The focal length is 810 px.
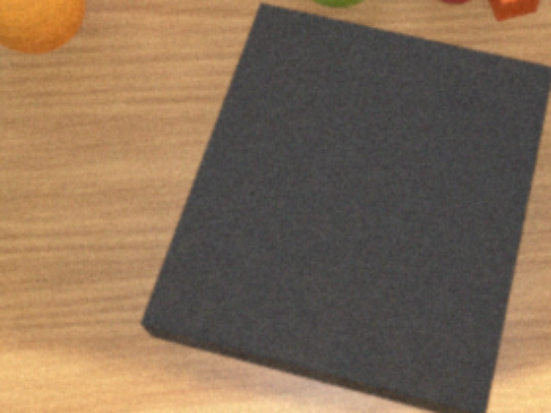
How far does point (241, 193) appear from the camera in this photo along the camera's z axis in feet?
1.623

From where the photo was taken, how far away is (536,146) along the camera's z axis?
0.490m

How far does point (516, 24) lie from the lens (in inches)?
22.18

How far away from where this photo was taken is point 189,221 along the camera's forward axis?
49.1 centimetres

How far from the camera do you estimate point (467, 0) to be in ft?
1.822

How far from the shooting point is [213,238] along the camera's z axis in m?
0.485

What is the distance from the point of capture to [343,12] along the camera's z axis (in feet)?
1.899

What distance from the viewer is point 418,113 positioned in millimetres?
506

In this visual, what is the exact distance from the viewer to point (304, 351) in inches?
17.85
